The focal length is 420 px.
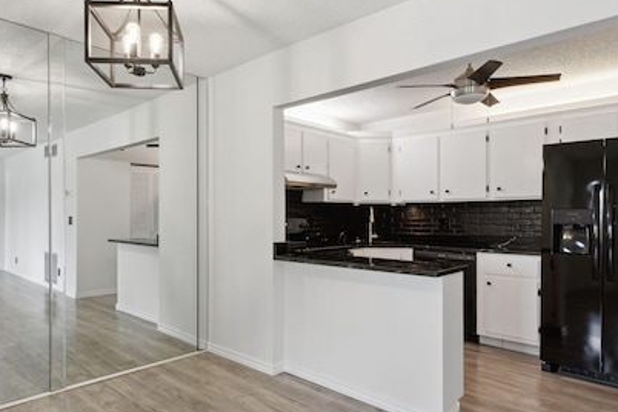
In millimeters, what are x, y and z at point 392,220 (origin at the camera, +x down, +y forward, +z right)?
(199, 5807, 1094)

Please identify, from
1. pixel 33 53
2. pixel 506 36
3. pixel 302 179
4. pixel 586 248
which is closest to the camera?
pixel 506 36

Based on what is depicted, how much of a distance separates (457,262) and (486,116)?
5.76ft

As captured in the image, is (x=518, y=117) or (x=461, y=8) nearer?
(x=461, y=8)

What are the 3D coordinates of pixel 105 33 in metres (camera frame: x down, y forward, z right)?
(-0.72, 1.65, -0.85)

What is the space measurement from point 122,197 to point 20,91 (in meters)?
2.57

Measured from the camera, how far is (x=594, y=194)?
345 cm

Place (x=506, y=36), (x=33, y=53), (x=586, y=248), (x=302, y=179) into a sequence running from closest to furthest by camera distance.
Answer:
1. (x=506, y=36)
2. (x=33, y=53)
3. (x=586, y=248)
4. (x=302, y=179)

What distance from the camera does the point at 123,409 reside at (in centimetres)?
261

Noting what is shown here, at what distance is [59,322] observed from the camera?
9.84 feet

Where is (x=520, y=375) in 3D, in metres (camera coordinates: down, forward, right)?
(1.36, 3.54, 1.66)

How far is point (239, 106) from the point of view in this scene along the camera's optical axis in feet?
11.9

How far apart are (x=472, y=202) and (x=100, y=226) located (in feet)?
14.5

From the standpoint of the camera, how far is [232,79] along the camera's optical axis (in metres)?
3.68

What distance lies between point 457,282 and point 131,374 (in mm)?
2554

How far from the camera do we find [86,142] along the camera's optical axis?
3738mm

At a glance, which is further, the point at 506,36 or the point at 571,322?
the point at 571,322

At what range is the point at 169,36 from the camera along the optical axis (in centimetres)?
159

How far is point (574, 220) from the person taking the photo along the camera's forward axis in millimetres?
3528

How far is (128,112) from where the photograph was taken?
4114 mm

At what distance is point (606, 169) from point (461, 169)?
1.58 m

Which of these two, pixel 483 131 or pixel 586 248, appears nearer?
pixel 586 248

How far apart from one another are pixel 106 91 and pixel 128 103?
0.44m
